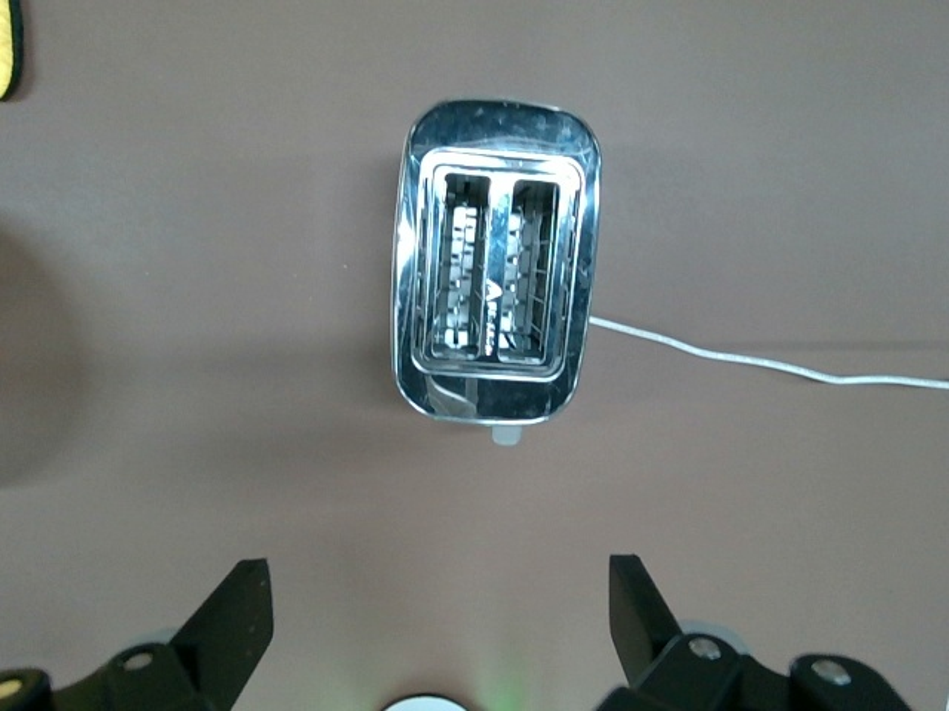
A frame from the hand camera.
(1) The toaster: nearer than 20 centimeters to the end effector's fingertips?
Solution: No
